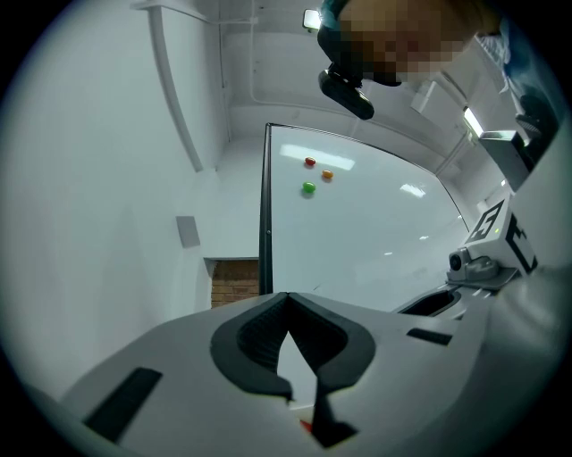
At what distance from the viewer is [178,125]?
62.3 cm

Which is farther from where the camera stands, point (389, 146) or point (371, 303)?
point (389, 146)

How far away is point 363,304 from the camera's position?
0.618 ft

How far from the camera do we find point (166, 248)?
632mm

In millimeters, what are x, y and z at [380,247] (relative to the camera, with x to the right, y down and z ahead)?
(193, 39, 245)

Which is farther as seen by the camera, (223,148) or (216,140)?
(223,148)

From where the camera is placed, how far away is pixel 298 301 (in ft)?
0.303

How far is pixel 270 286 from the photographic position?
0.596 ft

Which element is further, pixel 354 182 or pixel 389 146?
pixel 389 146

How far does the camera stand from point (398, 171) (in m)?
0.431

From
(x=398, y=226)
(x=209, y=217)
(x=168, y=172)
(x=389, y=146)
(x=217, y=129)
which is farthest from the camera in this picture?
(x=389, y=146)

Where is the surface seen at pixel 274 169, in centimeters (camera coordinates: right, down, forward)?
(-2.8, -14.1, 30.1)

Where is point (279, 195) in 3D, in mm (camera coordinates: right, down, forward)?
(-15, -66, 263)

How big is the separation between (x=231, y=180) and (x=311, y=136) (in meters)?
0.976

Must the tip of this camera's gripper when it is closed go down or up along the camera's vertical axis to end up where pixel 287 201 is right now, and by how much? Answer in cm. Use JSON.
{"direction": "up", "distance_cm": 10.8}

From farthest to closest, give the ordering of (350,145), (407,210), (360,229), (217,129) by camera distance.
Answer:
1. (217,129)
2. (350,145)
3. (407,210)
4. (360,229)

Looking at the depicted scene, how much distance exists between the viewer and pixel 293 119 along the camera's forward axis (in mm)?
1449

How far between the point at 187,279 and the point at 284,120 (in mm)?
1966

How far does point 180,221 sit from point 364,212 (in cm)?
97.2

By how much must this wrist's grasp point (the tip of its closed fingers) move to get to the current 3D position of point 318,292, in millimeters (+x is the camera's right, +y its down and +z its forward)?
(40, 43, 80)

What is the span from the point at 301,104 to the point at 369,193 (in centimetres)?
172.0

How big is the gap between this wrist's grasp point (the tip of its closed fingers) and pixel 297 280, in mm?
87

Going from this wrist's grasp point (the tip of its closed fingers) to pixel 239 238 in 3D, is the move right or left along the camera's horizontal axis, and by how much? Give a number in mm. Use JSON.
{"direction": "left", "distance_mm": 349}

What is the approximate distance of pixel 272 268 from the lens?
0.643ft

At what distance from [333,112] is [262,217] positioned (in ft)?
6.463

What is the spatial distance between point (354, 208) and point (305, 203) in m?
0.116

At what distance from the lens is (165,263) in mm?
610
